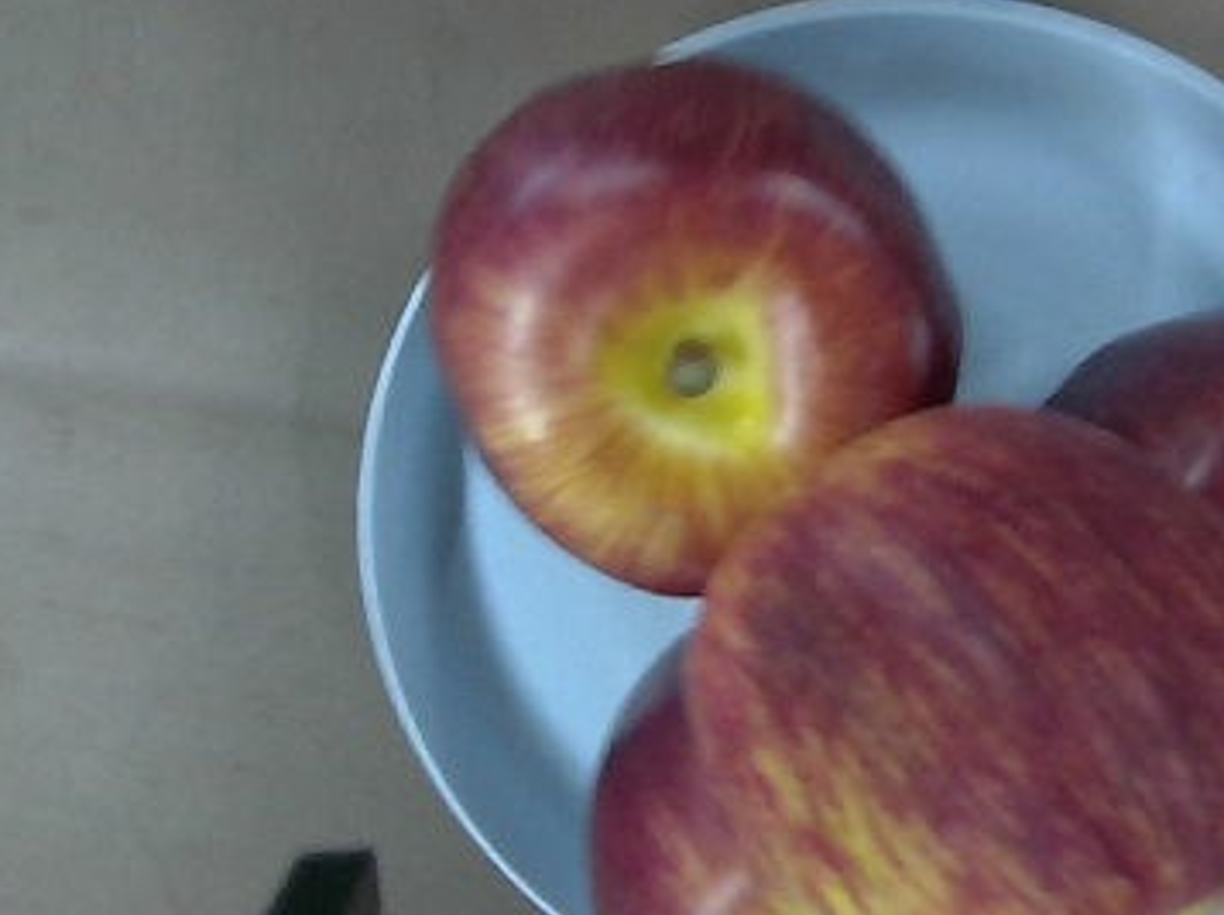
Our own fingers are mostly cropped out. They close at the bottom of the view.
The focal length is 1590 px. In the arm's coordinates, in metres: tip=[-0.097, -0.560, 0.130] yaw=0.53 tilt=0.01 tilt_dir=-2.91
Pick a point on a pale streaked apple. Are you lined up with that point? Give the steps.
Pale streaked apple: pixel (1006, 690)
Where the gripper would land: (853, 840)
Error right in the image ≈ 0.016 m
Error up in the image ≈ 0.018 m
Image right, in the arm's axes = (cos(yaw), sin(yaw)) = (cos(0.53), sin(0.53)) = (0.863, 0.506)
Image up, in the arm's axes = (-sin(yaw), cos(yaw)) = (-0.506, 0.863)
Move = error right × image right + error up × image up = 0.016 × (0.863, 0.506) + 0.018 × (-0.506, 0.863) = (0.005, 0.024) m
New position = tip + move = (-0.097, -0.560) + (0.005, 0.024) = (-0.092, -0.536) m
Length of the move = √(0.005² + 0.024²) = 0.025 m
Lined up (within 0.02 m)? 0.025 ≥ 0.02, so no
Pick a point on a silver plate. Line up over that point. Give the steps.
Silver plate: pixel (1146, 142)
Where the gripper would land: (853, 840)
Error right in the image ≈ 0.055 m
Error up in the image ≈ 0.074 m
Image right, in the arm's axes = (cos(yaw), sin(yaw)) = (cos(0.53), sin(0.53)) = (0.863, 0.506)
Image up, in the arm's axes = (-sin(yaw), cos(yaw)) = (-0.506, 0.863)
Move = error right × image right + error up × image up = 0.055 × (0.863, 0.506) + 0.074 × (-0.506, 0.863) = (0.010, 0.092) m
New position = tip + move = (-0.097, -0.560) + (0.010, 0.092) = (-0.087, -0.468) m
Length of the move = √(0.010² + 0.092²) = 0.093 m
Lined up already (within 0.02 m)? 0.093 ≥ 0.02, so no
